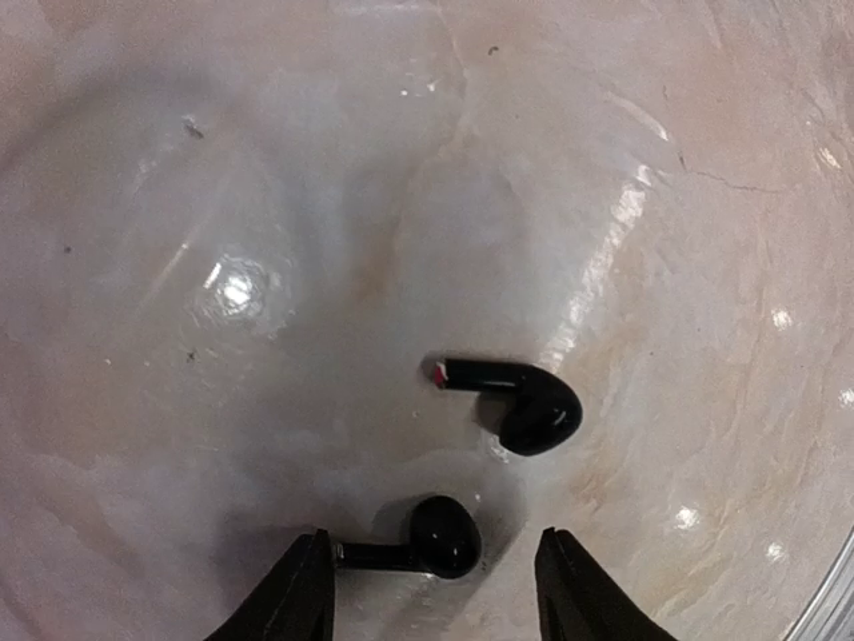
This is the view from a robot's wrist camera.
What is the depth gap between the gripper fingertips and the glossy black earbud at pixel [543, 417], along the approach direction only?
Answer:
Something like 1.3 cm.
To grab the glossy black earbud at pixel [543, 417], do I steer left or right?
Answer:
Right, no doubt.
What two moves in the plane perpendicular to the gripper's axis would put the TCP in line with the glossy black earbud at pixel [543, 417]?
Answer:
Move 2.2 cm right and 2.9 cm up.
